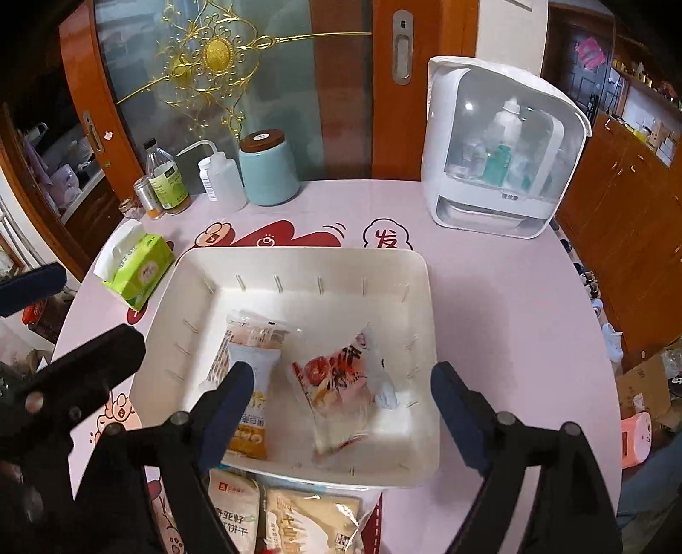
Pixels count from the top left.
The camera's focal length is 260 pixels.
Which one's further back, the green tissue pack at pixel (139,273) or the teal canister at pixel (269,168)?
The teal canister, I'd say.
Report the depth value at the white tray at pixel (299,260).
31.5 centimetres.
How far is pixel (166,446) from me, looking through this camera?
About 5.7 centimetres from the camera.
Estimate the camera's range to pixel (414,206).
Roughly 47.4 centimetres from the viewpoint.
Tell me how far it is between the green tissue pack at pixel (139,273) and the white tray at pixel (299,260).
Around 29.3 centimetres.
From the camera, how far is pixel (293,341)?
Roughly 32.6 centimetres from the viewpoint.
